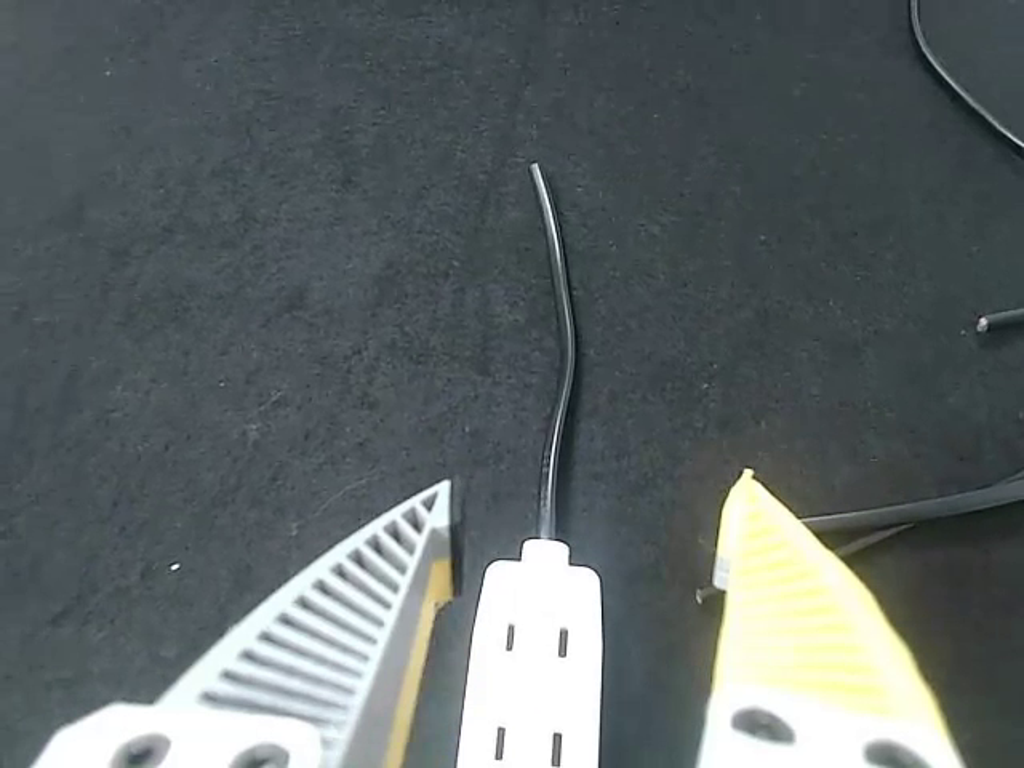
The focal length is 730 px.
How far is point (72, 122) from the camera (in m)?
0.267
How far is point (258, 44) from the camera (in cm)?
28.2
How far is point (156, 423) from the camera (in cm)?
20.9
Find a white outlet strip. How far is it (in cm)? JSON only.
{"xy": [535, 656], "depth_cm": 16.0}
